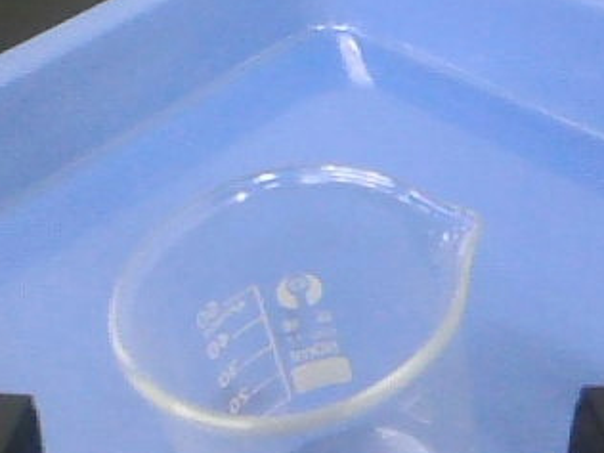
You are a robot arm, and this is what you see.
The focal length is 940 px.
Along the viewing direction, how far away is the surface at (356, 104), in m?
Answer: 0.252 m
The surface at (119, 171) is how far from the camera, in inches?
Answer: 9.6 in
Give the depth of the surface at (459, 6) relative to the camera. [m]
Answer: 0.233 m
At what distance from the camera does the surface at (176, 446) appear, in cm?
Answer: 17.9 cm
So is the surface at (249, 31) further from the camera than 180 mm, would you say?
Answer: yes
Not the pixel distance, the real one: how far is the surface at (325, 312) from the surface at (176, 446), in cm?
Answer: 4.2 cm
